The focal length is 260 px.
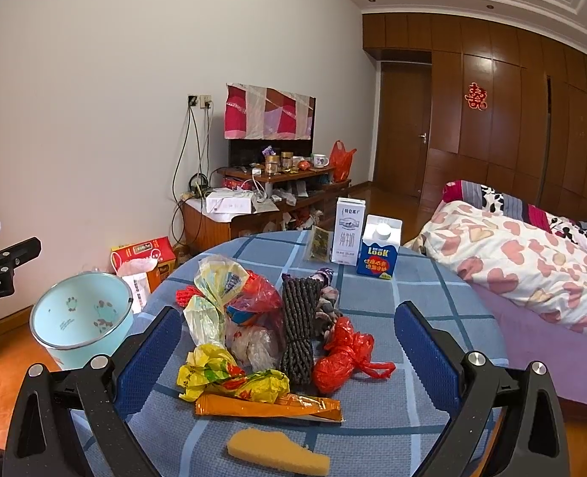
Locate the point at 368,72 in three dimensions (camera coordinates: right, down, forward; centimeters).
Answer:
(113.8, -244.2, 320.8)

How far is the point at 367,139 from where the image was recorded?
3.722m

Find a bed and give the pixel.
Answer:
(534, 268)

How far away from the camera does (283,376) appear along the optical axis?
0.231m

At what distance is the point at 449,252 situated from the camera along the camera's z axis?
0.761 m

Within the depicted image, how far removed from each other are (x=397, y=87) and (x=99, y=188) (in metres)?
4.039

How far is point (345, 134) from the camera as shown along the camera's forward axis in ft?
10.190

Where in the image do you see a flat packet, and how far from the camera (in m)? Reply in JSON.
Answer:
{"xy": [318, 244], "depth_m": 0.573}

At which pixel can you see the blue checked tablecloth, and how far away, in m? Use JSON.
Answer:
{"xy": [373, 306], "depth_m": 0.410}

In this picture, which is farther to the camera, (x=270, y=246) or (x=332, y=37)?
(x=332, y=37)

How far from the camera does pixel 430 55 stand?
2.517m

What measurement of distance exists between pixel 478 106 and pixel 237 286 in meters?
3.464

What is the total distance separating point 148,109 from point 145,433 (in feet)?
5.067

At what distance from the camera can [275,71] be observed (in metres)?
1.875

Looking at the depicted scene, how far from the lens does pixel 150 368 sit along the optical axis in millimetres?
77

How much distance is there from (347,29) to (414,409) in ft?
12.055

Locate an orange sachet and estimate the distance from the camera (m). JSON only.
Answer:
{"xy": [267, 407], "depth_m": 0.211}

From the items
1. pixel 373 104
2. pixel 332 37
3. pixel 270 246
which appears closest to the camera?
pixel 270 246

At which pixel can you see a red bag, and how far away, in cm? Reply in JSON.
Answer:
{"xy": [341, 363], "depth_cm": 25.9}

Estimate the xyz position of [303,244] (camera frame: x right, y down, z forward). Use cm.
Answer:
(2.3, 1.3, 59.9)

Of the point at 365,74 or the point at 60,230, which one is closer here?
the point at 60,230

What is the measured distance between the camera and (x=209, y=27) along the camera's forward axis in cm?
126.7

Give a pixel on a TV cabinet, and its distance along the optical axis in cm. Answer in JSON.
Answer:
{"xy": [206, 232], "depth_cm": 147.5}
